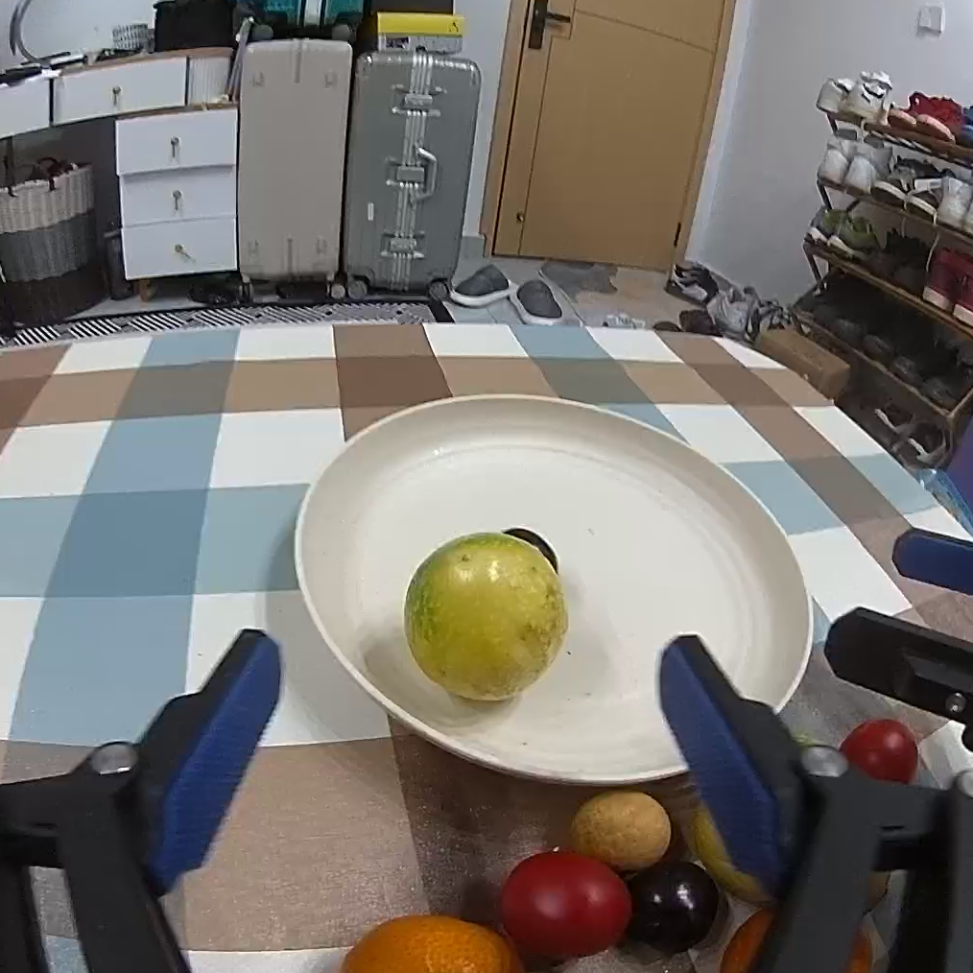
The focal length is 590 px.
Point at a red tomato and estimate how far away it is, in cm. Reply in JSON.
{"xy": [565, 902], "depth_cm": 11.0}
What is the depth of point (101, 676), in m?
0.165
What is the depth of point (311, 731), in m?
0.166
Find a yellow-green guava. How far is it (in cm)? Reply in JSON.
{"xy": [486, 614], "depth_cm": 15.1}
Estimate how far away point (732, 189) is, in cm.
204.9
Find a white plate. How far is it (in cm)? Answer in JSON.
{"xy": [678, 552], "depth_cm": 24.8}
